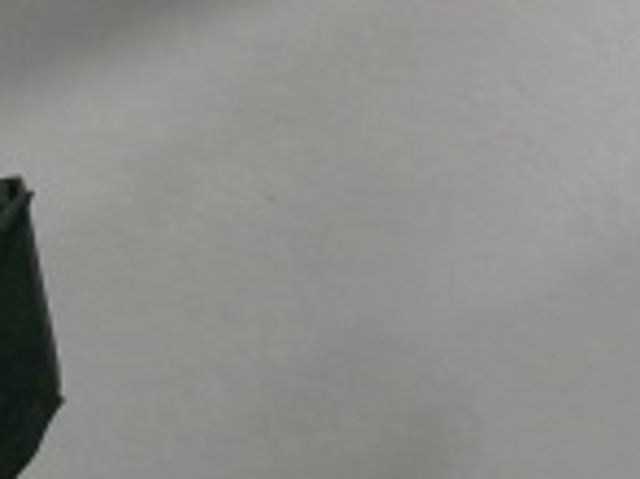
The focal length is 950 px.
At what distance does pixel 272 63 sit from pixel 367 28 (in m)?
0.020

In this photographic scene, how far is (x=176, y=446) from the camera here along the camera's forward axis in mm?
153

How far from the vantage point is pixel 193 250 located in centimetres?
16.9

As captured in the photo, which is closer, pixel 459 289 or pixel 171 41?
pixel 459 289

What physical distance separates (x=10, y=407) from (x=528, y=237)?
3.91 inches

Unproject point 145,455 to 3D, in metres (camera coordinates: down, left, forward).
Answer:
(0.035, 0.028, 0.153)

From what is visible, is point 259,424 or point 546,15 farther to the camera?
point 546,15

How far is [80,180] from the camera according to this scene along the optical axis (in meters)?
0.178

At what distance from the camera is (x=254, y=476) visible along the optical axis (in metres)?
0.150

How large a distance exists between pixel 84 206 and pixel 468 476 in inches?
3.29

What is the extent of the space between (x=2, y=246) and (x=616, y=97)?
0.123 metres

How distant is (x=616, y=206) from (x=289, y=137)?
6.0cm

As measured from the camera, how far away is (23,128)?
184mm

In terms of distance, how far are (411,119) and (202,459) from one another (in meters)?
0.072

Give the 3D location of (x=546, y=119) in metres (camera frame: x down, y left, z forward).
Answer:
(-0.022, -0.042, 0.174)

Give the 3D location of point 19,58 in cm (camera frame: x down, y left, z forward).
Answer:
(-3.5, 5.8, 19.2)

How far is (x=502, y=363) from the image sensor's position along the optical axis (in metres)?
0.154

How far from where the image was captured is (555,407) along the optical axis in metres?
0.150

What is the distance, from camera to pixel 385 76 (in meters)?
0.182

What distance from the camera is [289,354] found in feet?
0.520
